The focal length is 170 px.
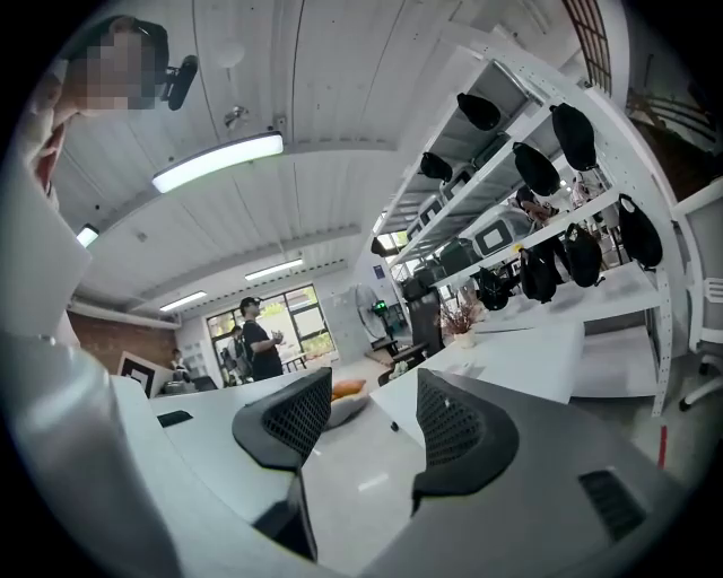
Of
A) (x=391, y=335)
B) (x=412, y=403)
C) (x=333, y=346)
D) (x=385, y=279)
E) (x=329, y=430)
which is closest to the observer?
(x=412, y=403)

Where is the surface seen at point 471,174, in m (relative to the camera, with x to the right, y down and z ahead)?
(0.672, -0.746, 0.882)

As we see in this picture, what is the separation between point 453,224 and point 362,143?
4.792ft

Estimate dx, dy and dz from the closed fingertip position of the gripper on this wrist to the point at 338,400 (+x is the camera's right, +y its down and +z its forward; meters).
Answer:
(-0.329, 1.220, 1.644)

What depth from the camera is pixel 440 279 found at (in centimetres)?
147.5

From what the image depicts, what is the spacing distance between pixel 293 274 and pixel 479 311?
4.817m

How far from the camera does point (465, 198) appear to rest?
2.844ft

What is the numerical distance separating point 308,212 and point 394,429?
3133mm

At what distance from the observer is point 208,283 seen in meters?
3.244

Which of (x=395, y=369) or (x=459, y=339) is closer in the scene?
(x=459, y=339)

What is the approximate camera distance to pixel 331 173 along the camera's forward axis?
2.048m

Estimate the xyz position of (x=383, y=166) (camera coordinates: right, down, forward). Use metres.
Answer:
(0.234, -1.817, 2.198)

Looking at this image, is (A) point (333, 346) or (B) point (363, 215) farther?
(A) point (333, 346)

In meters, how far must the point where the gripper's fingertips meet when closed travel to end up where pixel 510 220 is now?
1.076

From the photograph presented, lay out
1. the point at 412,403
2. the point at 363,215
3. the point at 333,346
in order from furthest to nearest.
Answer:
1. the point at 333,346
2. the point at 363,215
3. the point at 412,403

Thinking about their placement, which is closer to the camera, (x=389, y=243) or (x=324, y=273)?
(x=324, y=273)

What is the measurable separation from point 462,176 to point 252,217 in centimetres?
269.2

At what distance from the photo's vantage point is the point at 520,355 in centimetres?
47.0

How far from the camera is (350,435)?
4.465 feet

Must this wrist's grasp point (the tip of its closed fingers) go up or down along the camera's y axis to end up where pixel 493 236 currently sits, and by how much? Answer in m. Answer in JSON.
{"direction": "up", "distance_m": 0.363}

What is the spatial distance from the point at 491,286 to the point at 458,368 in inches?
20.44

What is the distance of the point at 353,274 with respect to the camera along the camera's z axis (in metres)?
5.193

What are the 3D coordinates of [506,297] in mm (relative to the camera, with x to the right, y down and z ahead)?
(780, 45, 806)

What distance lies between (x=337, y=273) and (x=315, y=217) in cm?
237.2

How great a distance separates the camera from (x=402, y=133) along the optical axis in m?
1.612

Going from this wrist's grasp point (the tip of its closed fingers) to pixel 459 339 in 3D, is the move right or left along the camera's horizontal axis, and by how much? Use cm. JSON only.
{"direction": "right", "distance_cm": 46.5}

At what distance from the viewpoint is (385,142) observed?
70.53 inches
